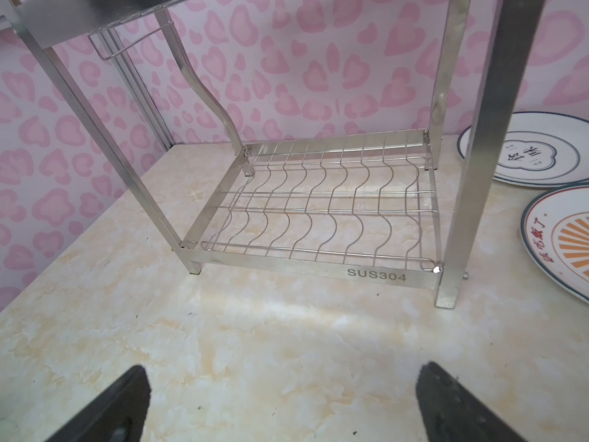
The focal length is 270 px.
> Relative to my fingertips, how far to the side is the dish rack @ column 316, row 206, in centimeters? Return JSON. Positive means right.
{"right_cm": 7.3}
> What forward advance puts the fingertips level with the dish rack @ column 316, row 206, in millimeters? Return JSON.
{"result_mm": 405}
